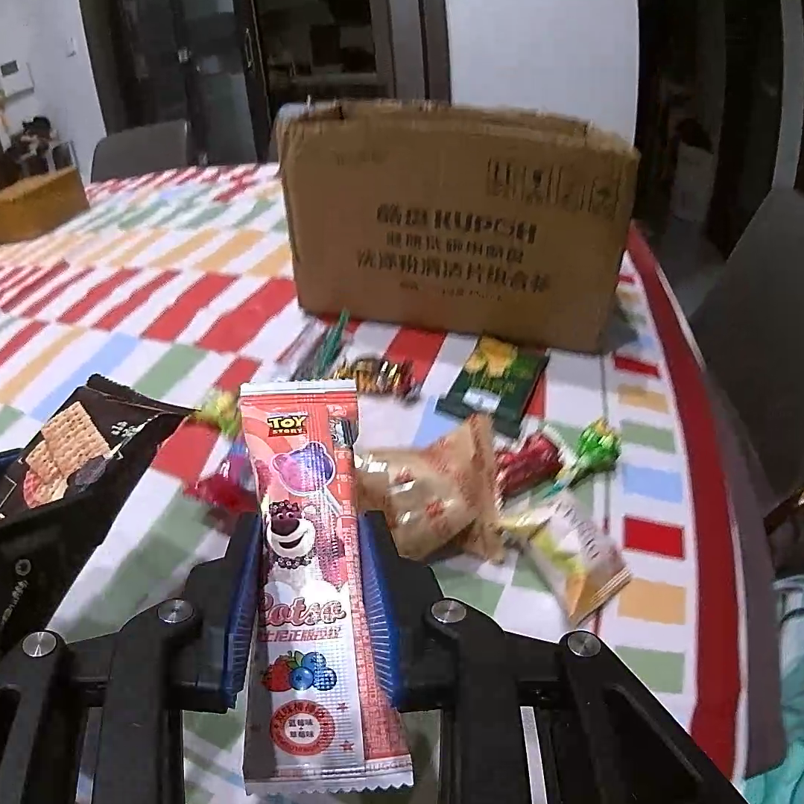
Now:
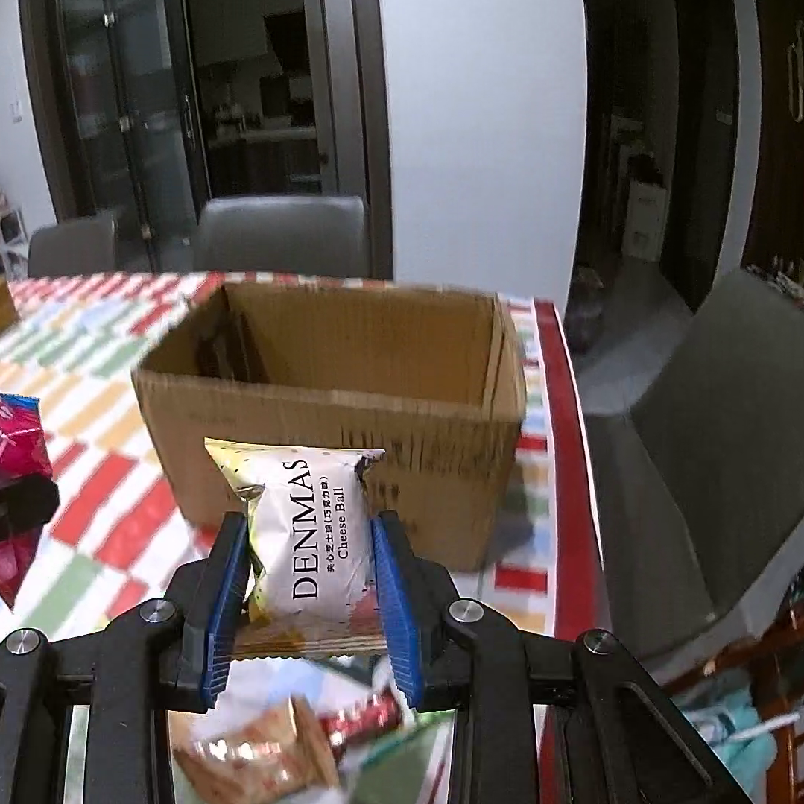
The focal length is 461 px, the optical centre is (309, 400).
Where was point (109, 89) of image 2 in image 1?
[166, 26]
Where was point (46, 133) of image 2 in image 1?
[102, 65]
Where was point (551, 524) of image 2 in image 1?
[652, 334]
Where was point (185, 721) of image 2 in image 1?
hidden
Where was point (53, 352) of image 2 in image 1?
[132, 219]
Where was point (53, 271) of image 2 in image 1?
[120, 175]
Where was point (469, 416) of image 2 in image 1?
[596, 147]
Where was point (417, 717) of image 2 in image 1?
[576, 462]
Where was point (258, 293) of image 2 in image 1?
[375, 113]
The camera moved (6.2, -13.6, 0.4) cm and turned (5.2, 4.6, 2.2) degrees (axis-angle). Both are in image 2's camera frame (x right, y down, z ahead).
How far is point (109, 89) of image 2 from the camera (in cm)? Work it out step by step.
In image 1: (166, 26)
Lens distortion: too large to triangulate
Estimated depth ≈ 145.6 cm
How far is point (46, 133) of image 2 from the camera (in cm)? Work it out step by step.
In image 1: (102, 65)
Lens distortion: too large to triangulate
Estimated depth ≈ 155.5 cm
